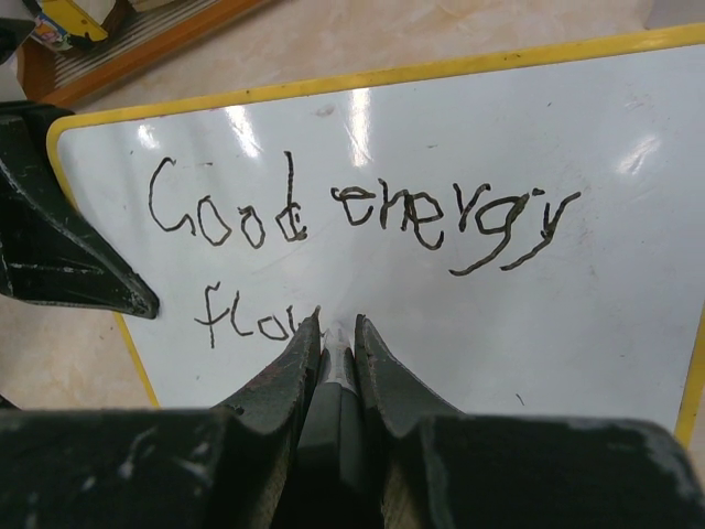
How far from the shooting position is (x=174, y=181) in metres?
0.21

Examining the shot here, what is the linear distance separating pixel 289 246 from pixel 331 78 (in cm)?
7.7

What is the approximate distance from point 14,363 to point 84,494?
467mm

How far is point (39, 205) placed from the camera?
0.22m

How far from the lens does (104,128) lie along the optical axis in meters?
0.21

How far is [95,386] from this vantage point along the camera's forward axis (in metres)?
0.36

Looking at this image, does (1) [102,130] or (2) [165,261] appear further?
(2) [165,261]

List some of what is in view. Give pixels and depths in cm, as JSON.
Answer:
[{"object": "board", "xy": [573, 331], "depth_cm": 17.9}, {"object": "dark marker", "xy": [336, 408], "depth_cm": 9.2}]

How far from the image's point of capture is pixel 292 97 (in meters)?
0.17

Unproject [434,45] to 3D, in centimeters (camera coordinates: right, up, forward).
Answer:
(6.8, 18.5, 35.7)

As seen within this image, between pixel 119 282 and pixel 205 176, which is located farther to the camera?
pixel 119 282

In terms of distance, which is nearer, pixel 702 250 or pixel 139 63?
pixel 702 250

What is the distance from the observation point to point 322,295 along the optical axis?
0.693ft

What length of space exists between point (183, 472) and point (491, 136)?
0.15m

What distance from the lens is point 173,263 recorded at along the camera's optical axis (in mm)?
232

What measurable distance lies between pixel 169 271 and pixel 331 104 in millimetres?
130

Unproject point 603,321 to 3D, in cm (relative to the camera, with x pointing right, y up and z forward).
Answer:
(10.2, -2.1, 17.3)

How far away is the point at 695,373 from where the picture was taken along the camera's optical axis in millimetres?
167
